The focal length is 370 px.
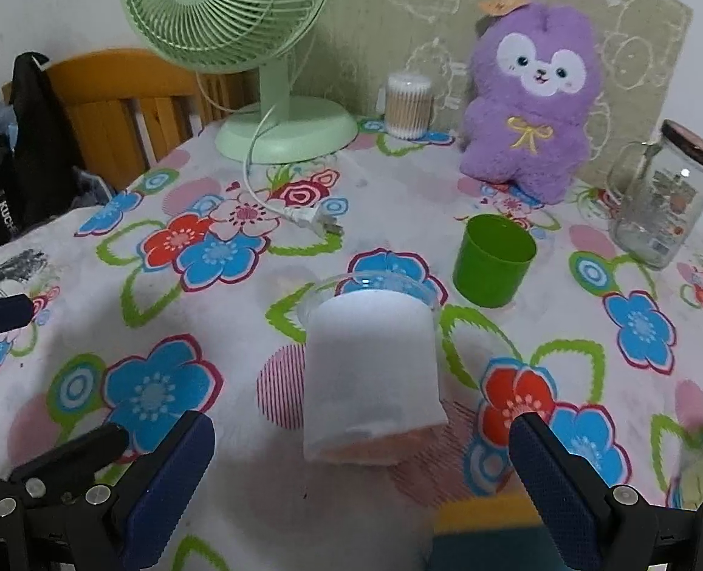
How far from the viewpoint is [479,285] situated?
0.802 ft

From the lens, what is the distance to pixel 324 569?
0.142 m

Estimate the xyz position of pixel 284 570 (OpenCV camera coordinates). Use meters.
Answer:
(-0.034, 0.137, 0.140)

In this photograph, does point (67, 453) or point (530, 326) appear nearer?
point (67, 453)

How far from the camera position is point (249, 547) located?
14.7cm

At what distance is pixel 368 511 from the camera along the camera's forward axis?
0.163 metres

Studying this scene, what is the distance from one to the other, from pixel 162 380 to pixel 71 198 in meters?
0.812

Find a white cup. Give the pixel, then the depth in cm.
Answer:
(371, 376), 14.7 cm

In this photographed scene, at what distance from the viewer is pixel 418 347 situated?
16.1cm

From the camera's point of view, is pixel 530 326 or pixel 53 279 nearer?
pixel 530 326

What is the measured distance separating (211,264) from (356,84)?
1.083 feet

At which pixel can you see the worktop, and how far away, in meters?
(254,504), 0.163 meters

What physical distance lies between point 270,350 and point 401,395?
0.110 metres

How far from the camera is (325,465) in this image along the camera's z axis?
0.180m

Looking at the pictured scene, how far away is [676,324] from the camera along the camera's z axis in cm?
24.6

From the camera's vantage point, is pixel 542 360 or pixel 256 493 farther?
pixel 542 360

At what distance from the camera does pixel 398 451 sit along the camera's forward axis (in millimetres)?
158

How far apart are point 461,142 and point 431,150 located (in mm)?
57

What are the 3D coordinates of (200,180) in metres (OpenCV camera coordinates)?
(-0.159, -0.113, 0.364)
